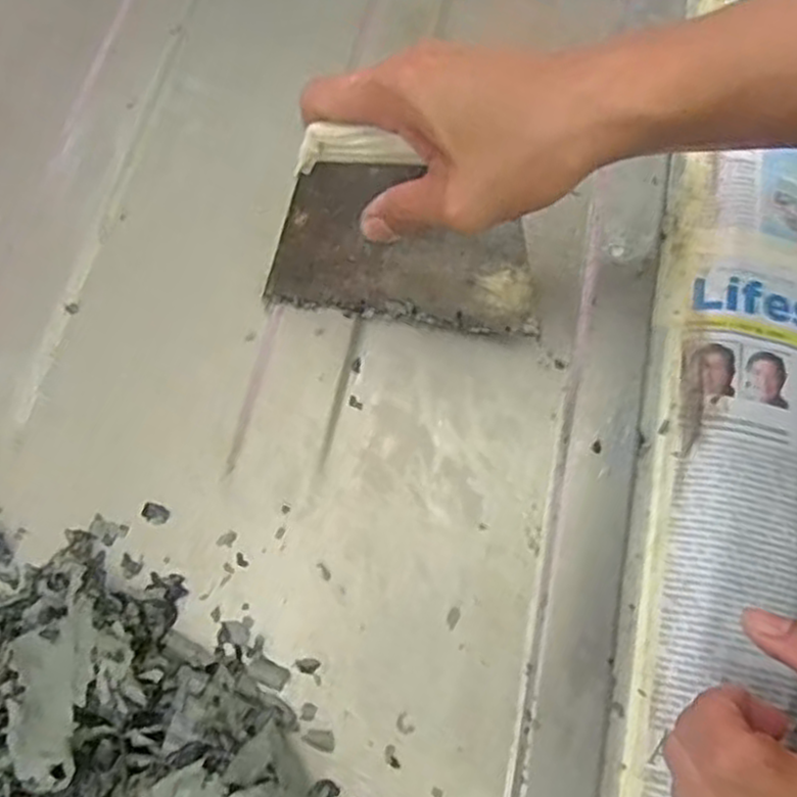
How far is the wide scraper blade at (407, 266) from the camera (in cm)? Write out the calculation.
Endpoints: (266, 280), (538, 321)
True span ~ 13.1 cm
Span in pixels = sqrt((538 - 266)**2 + (321 - 280)**2) = 275 px
Focal length ~ 780 px
Distance from the camera = focal length * true span / span in pixels = 780 * 13.1 / 275 = 37.2 cm
